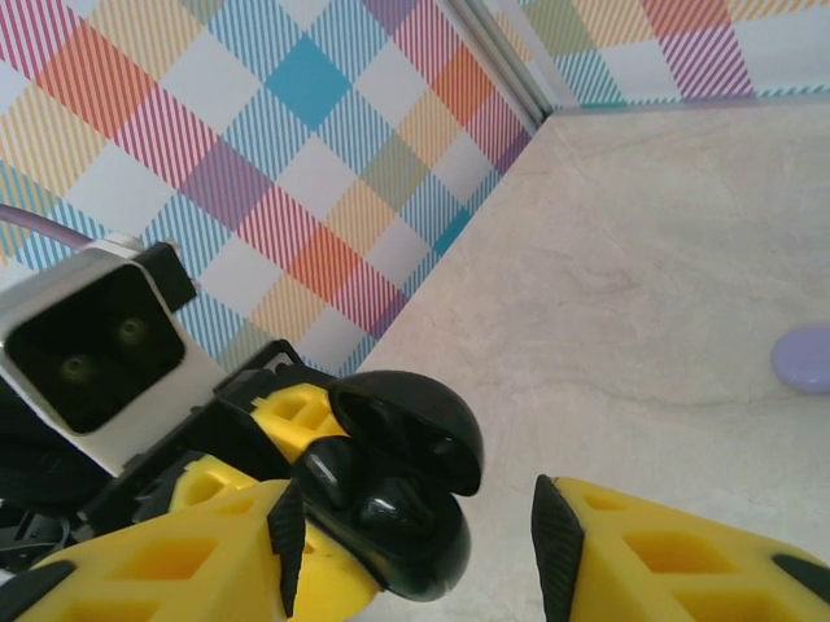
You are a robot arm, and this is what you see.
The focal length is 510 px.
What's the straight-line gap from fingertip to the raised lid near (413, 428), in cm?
Around 2.6 cm, I'd say.
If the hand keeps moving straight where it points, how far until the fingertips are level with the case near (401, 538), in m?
0.007 m or so.
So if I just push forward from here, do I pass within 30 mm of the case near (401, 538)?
yep
